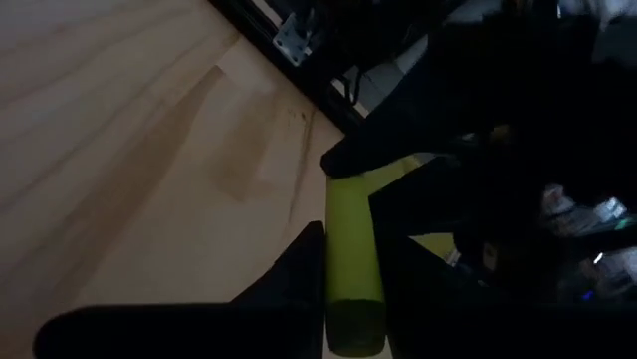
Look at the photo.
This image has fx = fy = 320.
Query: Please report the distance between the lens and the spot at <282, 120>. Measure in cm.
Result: 40.1 cm.
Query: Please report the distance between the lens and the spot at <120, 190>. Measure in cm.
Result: 20.0 cm.
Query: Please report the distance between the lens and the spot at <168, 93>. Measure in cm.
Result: 27.7 cm.
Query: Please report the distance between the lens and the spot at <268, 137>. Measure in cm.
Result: 35.9 cm.
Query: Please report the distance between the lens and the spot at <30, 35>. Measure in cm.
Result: 21.0 cm.
